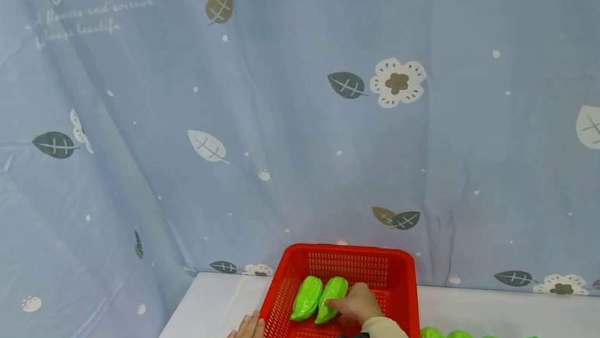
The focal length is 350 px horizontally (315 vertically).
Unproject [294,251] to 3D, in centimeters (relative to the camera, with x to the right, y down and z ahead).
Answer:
(-1.3, 19.2, 71.5)

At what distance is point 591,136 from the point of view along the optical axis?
52.0cm

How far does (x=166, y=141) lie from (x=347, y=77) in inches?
13.78

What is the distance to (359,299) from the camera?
1.837ft

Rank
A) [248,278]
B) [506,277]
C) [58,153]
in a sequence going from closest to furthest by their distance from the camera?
1. [58,153]
2. [506,277]
3. [248,278]

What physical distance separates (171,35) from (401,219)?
1.712ft

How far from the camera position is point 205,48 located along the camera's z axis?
559 millimetres

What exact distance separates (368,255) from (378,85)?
374mm

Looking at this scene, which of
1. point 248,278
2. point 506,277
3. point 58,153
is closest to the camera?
point 58,153

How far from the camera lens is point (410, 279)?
62.5 cm

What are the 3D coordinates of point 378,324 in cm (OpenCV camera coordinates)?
(11.4, 25.0, 48.1)

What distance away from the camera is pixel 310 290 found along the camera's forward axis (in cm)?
68.9

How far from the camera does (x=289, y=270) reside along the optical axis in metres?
0.704

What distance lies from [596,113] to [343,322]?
545 mm

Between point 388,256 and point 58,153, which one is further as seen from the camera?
point 388,256

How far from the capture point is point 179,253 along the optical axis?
80.0cm

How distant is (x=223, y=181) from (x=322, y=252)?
26.4 cm

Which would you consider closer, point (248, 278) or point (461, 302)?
point (461, 302)

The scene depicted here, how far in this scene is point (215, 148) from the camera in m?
0.643

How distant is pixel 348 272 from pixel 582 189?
1.438 ft

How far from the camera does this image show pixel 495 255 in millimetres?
664

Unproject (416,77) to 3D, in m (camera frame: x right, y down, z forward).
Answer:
(0.170, -0.146, 0.531)
